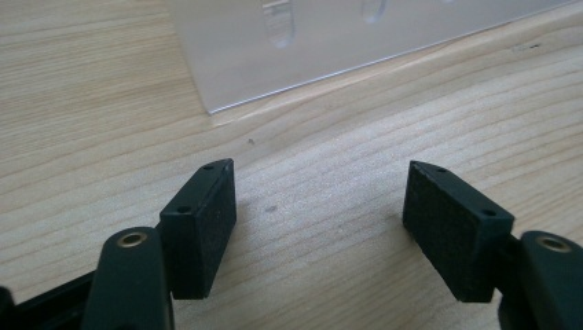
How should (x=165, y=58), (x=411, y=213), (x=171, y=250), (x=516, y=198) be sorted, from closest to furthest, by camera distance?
(x=171, y=250) → (x=411, y=213) → (x=516, y=198) → (x=165, y=58)

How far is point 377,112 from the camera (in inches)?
5.17

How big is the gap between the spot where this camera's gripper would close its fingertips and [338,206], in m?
0.012

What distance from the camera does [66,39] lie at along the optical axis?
155 mm

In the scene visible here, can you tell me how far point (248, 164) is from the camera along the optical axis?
11.8 centimetres

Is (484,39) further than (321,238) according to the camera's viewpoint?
Yes

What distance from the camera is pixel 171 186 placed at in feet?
0.371

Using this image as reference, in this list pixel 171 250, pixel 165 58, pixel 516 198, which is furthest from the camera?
pixel 165 58

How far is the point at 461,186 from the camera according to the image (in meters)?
0.076

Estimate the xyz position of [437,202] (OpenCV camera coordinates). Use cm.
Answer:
(3.8, 0.9, 7.6)

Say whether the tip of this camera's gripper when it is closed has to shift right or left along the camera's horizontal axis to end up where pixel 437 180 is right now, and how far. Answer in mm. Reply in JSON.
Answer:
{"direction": "right", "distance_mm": 29}

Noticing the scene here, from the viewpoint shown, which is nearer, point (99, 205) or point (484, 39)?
point (99, 205)

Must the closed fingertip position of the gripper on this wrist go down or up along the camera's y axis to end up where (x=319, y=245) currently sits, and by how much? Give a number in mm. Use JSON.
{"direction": "down", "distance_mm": 22}

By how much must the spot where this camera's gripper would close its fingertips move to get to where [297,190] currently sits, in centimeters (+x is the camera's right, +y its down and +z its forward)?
(-0.7, 0.3, 0.0)

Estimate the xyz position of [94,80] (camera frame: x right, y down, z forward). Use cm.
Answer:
(-9.5, -4.1, 14.0)

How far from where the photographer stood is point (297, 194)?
4.39 inches

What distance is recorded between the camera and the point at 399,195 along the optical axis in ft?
0.365

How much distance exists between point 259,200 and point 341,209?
0.031 m

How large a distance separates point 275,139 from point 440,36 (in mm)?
100

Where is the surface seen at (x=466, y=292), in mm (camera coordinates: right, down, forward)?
(40, 29, 67)

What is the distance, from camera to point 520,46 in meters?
0.153

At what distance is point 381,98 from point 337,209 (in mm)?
59

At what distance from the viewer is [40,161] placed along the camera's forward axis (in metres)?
0.118

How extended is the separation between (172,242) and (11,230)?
8.4cm

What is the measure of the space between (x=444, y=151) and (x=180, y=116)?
4.44 inches

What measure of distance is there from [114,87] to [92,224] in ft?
0.222

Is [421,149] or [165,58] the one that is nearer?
[421,149]
